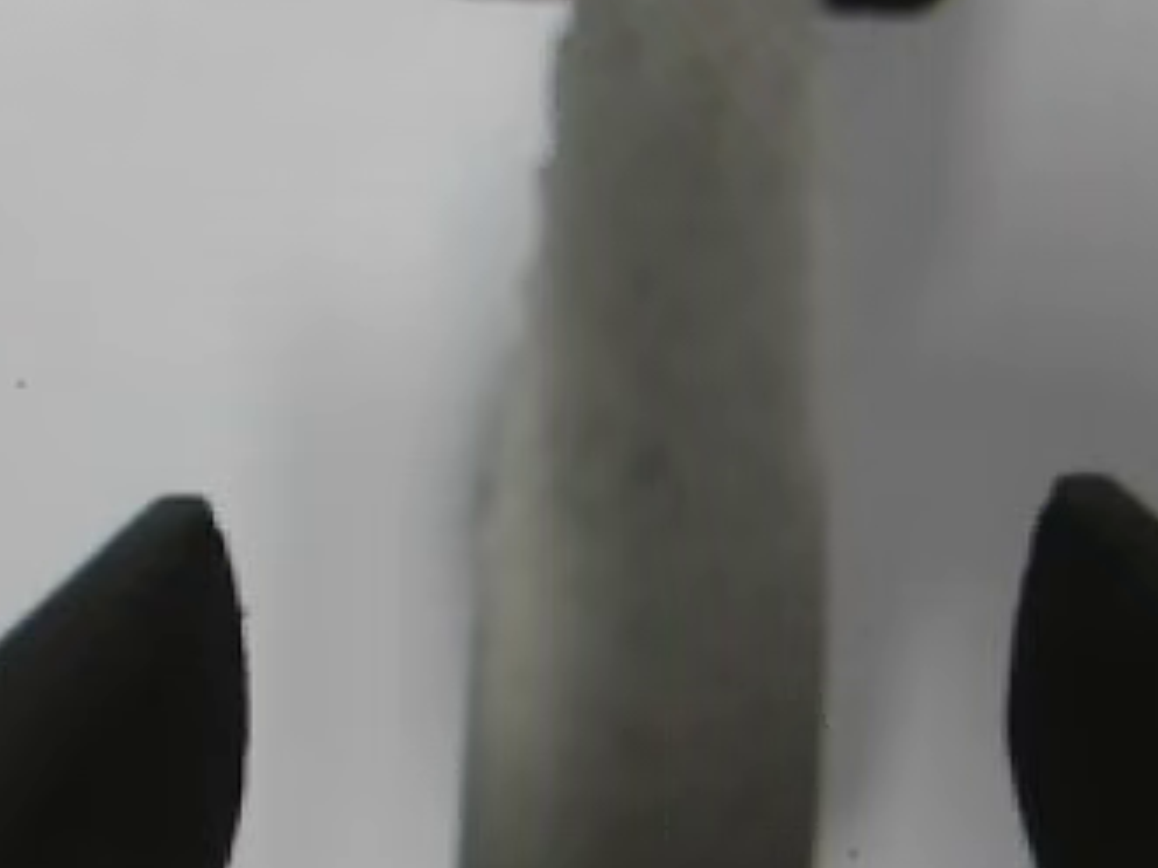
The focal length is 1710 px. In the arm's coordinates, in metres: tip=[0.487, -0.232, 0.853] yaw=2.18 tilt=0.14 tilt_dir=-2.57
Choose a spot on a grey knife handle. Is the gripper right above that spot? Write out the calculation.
Grey knife handle: pixel (659, 551)
Spot straight below the gripper: (624, 316)
Offset right in the picture ≈ 0.000 m
Offset up in the picture ≈ 0.031 m (measured in the arm's xy plane; from this camera angle, the point appears below the landing spot)
Picture right, in the arm's axes = (cos(yaw), sin(yaw)) = (cos(2.18), sin(2.18)) = (-0.572, 0.820)
Picture up, in the arm's axes = (-sin(yaw), cos(yaw)) = (-0.820, -0.572)
Move = offset right × picture right + offset up × picture up = 0.000 × (-0.572, 0.820) + 0.031 × (-0.820, -0.572) = (-0.025, -0.018) m
Goal = tip + move = (0.487, -0.232) + (-0.025, -0.018) = (0.462, -0.250) m
Distance to move = √((-0.025)² + (-0.018)²) = 0.031 m
Lined up (within 0.02 m)? 0.031 ≥ 0.02, so no
